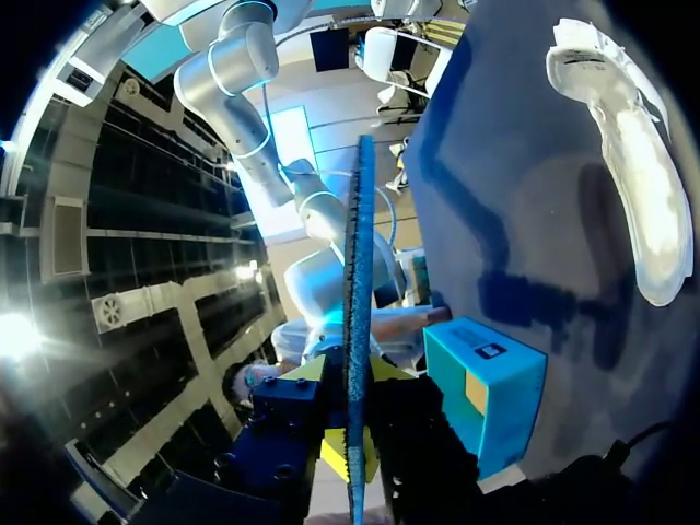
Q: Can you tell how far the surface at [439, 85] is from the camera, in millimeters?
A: 425
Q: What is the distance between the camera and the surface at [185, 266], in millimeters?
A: 3495
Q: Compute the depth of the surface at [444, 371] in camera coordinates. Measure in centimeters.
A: 62.6
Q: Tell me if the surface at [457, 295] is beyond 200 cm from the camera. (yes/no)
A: no
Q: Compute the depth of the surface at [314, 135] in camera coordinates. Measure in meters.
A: 1.948
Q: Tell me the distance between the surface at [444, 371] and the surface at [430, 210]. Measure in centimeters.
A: 54.6
